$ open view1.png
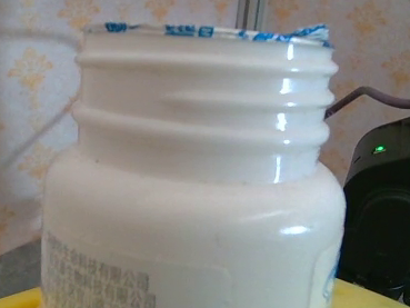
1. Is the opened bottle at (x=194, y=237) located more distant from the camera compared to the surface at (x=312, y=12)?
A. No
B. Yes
A
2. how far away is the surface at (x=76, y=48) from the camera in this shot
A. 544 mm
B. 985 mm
A
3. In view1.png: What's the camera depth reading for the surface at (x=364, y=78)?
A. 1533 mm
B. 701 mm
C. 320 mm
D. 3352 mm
B
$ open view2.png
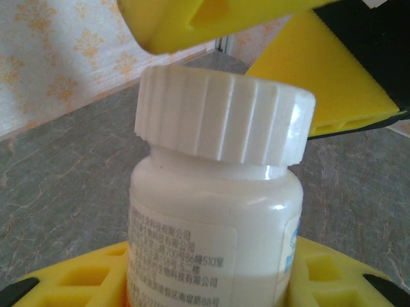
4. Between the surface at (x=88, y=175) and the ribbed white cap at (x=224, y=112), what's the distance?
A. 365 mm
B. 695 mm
A
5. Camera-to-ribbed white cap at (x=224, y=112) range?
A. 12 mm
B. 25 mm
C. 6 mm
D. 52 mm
D
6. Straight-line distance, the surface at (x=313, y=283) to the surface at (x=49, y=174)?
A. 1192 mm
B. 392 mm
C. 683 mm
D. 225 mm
B
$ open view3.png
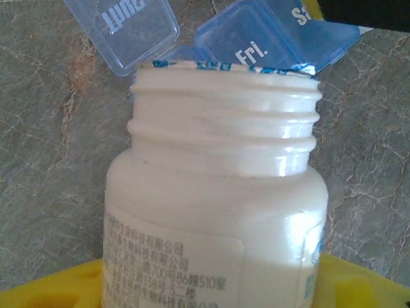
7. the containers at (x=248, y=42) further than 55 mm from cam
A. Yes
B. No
A
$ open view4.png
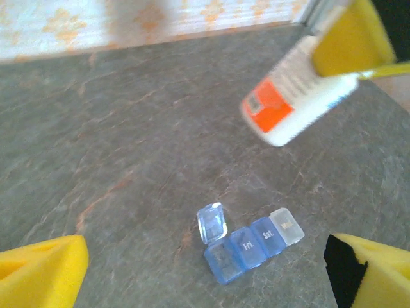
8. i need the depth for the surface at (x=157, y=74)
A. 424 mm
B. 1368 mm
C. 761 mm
A
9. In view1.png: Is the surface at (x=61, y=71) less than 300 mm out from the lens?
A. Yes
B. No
B
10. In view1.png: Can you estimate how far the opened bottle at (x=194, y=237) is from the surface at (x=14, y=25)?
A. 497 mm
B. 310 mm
A
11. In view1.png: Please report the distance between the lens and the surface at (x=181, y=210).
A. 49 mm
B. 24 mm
A
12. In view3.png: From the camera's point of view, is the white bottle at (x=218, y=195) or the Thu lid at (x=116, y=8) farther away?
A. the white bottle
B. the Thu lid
B
